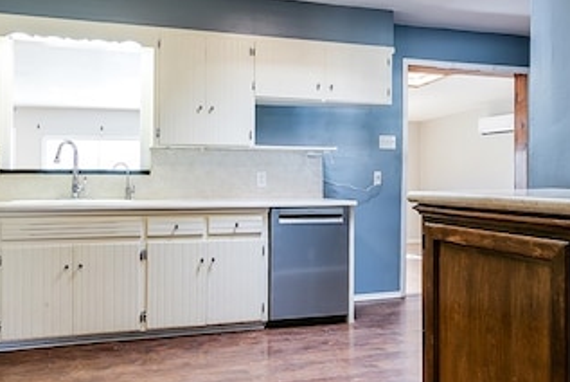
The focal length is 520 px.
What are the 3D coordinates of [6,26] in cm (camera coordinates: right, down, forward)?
(-187, -111, 332)

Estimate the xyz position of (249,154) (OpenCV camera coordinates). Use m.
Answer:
(-0.30, -0.30, 4.18)

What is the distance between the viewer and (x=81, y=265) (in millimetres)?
3218

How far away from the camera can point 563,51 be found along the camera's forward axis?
6.72ft

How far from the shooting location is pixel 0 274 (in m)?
3.07

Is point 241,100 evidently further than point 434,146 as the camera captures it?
No

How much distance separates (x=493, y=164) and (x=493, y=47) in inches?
119

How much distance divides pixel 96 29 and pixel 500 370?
10.6 ft

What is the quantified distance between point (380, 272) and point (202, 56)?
2.42 meters

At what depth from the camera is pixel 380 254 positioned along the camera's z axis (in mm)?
4691

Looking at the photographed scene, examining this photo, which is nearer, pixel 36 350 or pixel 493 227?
pixel 493 227

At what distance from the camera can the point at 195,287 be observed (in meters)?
3.51

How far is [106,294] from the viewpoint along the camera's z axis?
328 centimetres

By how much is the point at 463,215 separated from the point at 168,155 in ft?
8.95

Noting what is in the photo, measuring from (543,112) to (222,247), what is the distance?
2.16 meters

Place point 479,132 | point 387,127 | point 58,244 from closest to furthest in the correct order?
point 58,244
point 387,127
point 479,132

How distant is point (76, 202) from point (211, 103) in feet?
3.90

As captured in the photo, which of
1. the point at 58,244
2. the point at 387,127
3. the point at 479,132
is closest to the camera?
the point at 58,244

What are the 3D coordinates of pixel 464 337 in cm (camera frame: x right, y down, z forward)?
(53, 43, 161)

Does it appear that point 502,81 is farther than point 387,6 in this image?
Yes

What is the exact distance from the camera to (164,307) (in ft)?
11.3

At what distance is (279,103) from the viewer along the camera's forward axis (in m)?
4.22

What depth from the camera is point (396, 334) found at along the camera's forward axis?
12.2ft
